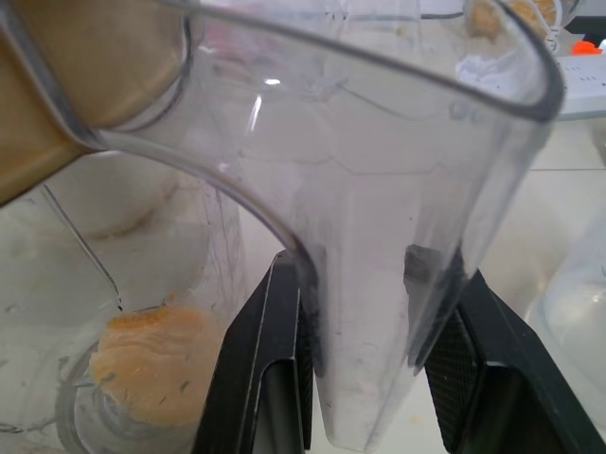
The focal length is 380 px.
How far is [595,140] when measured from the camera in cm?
32.0

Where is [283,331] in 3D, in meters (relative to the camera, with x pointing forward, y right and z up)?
(0.064, -0.003, -0.018)

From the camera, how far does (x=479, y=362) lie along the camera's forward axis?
59mm

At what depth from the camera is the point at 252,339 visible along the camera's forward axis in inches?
2.48

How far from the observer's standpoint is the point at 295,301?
0.07 m

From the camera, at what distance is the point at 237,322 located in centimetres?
6.7

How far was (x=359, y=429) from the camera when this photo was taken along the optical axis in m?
0.10

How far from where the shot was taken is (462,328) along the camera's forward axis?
0.210 ft

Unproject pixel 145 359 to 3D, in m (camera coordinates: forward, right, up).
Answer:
(0.120, -0.050, -0.043)

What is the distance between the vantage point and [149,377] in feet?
0.39

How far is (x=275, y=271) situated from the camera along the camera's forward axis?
0.08 m

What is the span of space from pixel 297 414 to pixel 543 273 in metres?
0.22

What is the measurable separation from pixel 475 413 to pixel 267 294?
0.04 m

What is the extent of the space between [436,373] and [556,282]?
7.93 inches

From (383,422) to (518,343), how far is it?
0.05 metres

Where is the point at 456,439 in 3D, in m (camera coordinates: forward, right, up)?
(0.068, 0.029, -0.039)
